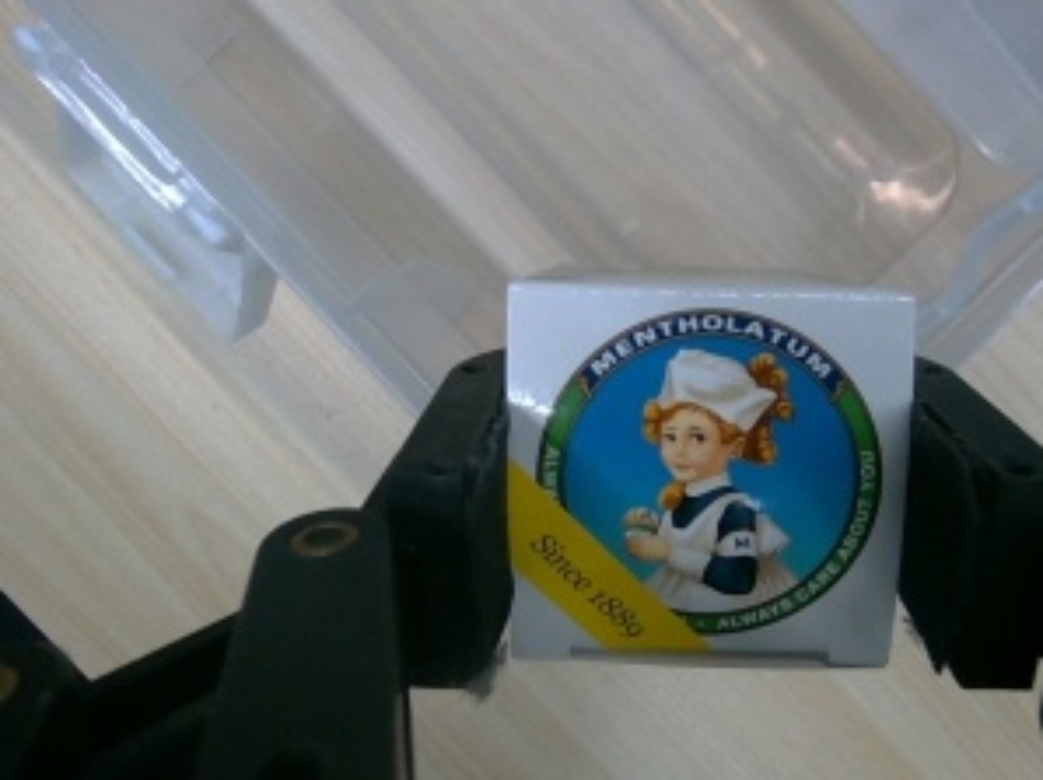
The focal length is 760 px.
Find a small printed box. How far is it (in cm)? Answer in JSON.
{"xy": [708, 393], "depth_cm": 8.5}
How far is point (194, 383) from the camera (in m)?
0.258
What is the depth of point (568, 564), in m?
0.087
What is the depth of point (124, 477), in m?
0.257
